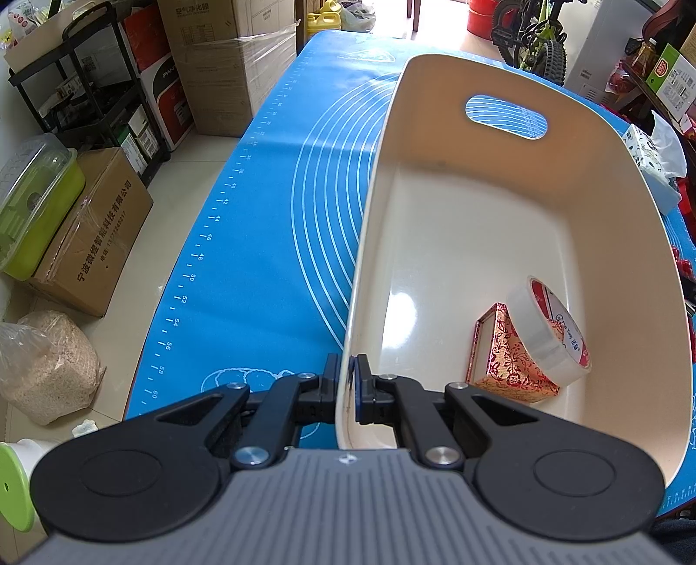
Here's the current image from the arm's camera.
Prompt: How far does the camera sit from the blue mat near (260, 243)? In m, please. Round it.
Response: about 0.26 metres

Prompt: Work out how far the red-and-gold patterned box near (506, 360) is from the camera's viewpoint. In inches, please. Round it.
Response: about 7 inches

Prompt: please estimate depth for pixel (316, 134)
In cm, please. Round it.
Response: about 32 centimetres

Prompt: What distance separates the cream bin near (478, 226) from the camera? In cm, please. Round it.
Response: about 27 centimetres

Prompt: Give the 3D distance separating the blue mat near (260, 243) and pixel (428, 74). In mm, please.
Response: about 195 millimetres

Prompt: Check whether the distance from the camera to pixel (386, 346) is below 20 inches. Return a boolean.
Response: true

